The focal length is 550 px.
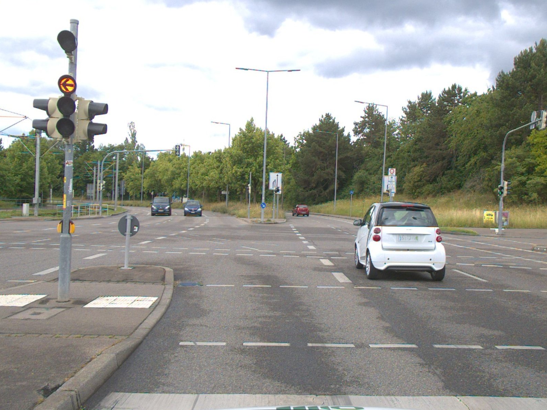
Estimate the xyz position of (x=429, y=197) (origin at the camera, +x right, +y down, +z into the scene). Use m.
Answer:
(18.73, -0.84, 65.67)

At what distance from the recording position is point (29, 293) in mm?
8816

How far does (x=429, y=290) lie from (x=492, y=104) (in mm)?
51700

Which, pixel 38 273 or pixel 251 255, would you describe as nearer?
pixel 38 273

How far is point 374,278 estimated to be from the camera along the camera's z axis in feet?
35.6

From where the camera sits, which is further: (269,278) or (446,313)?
(269,278)

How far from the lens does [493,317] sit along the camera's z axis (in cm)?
745

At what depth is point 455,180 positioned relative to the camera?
68.3m

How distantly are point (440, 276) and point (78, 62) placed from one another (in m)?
7.65

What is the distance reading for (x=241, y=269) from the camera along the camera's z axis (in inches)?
489

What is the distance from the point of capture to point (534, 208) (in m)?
46.9

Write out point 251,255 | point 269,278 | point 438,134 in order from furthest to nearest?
1. point 438,134
2. point 251,255
3. point 269,278

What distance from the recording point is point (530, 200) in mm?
50074

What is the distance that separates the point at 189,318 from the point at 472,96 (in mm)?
67327

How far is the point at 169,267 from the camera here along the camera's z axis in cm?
1250

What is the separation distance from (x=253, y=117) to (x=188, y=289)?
182ft

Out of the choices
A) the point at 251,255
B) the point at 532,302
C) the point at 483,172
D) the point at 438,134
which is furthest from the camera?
the point at 438,134

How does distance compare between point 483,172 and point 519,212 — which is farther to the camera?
point 483,172

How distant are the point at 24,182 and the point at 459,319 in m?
79.9

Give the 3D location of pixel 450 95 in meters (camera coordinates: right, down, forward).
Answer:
(22.42, -13.27, 69.38)

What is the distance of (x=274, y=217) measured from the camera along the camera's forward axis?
152ft

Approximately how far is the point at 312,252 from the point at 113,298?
973cm

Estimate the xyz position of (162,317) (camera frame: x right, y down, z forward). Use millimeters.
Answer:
(-1419, 1385, 7160)
